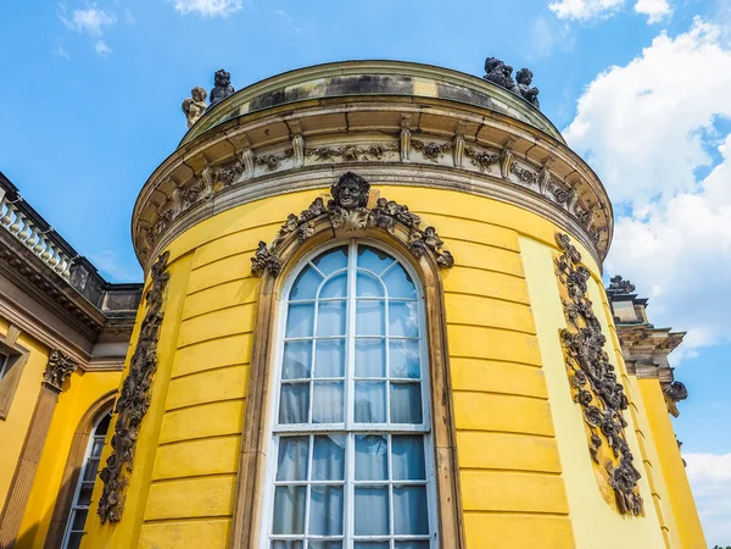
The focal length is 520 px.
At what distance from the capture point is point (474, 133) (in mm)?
7688

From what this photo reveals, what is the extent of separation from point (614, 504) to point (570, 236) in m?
4.00

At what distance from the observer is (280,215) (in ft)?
24.1

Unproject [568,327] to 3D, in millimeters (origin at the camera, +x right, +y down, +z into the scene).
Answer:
(2735, 715, 7062)

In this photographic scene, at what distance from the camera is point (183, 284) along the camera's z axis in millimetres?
7715

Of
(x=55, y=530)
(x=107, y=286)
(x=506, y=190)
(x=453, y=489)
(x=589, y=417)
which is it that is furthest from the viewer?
(x=107, y=286)

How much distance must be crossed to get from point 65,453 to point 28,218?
5579 mm

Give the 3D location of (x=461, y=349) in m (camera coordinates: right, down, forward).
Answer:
(1.12, 0.88, 6.12)

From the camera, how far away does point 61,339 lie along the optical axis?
12695 mm

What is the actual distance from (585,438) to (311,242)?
13.7ft

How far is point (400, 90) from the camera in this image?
837cm

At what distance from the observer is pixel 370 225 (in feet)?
22.6

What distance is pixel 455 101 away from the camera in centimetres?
741

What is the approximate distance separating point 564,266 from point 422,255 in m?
2.42

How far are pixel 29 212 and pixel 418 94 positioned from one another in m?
9.20

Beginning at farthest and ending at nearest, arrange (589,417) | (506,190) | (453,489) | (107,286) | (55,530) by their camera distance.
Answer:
(107,286)
(55,530)
(506,190)
(589,417)
(453,489)

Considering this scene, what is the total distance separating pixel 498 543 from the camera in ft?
16.8

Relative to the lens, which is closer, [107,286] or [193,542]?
[193,542]

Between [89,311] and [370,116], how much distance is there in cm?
959

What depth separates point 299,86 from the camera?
28.6 ft

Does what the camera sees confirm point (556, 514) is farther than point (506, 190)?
No

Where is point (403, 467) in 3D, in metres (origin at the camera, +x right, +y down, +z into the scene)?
(0.42, 2.09, 5.66)

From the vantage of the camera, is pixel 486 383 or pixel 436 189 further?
pixel 436 189
